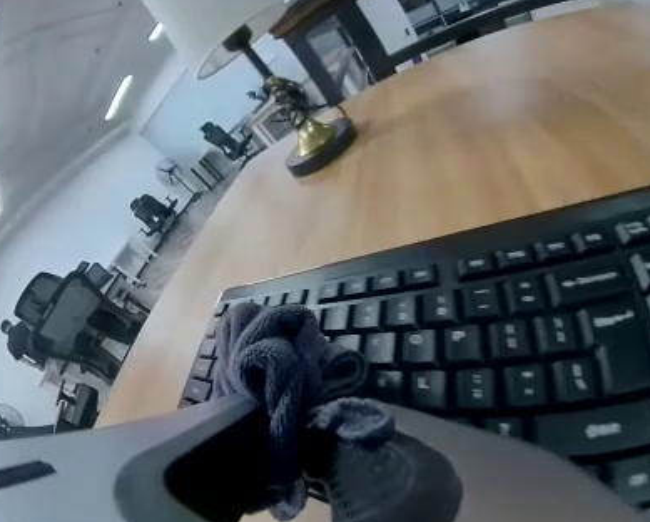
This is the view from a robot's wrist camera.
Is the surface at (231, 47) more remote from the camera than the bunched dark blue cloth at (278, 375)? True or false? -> true
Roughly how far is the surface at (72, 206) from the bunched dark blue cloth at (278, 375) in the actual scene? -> about 20.0 ft
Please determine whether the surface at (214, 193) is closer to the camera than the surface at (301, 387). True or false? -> false
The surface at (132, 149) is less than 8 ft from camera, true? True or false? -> false
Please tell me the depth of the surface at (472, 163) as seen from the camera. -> about 0.6 ft
